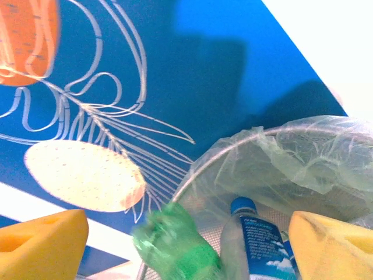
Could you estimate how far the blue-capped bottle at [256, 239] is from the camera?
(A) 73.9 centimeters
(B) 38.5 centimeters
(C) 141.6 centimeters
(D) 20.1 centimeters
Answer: (D) 20.1 centimeters
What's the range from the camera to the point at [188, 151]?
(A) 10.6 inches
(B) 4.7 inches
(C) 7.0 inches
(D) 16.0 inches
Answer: (A) 10.6 inches
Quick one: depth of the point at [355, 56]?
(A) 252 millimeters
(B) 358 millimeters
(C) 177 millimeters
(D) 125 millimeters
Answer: (C) 177 millimeters
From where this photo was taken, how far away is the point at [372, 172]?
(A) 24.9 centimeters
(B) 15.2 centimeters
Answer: (B) 15.2 centimeters
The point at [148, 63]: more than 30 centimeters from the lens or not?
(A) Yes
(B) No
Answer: (B) No
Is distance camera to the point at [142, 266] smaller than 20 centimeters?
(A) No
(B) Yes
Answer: (A) No
